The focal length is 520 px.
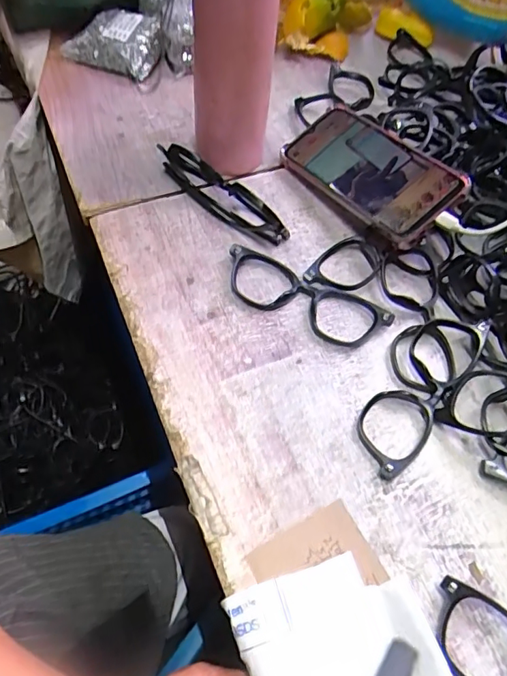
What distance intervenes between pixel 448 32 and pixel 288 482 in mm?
567

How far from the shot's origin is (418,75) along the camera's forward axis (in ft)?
1.980

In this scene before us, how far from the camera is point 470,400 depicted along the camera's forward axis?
391mm

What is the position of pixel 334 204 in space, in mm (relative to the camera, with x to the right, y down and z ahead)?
(74, -123, 479)

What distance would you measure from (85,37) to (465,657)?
629 mm

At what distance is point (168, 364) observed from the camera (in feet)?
1.264

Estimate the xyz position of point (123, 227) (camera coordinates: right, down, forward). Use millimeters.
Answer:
(-113, -96, 451)

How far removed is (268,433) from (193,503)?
6.9 centimetres

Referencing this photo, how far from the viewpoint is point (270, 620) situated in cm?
30.4

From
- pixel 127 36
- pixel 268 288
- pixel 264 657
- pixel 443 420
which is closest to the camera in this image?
pixel 264 657

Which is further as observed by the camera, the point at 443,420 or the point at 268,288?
the point at 268,288

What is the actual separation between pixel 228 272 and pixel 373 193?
14.1 centimetres

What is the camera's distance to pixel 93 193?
47.1 cm

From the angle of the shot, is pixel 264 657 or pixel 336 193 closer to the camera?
pixel 264 657

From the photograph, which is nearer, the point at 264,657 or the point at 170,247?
the point at 264,657

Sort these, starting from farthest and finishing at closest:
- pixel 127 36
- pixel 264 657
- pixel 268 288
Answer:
pixel 127 36 → pixel 268 288 → pixel 264 657

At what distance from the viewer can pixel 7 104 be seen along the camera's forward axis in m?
0.782

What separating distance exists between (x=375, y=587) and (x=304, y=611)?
0.149ft

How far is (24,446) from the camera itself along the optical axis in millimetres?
740

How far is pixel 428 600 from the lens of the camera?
1.042 feet

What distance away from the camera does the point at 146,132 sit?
20.49 inches

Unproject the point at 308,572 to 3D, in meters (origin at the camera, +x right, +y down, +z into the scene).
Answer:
(0.033, 0.141, 0.314)

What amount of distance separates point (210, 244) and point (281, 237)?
6.2cm
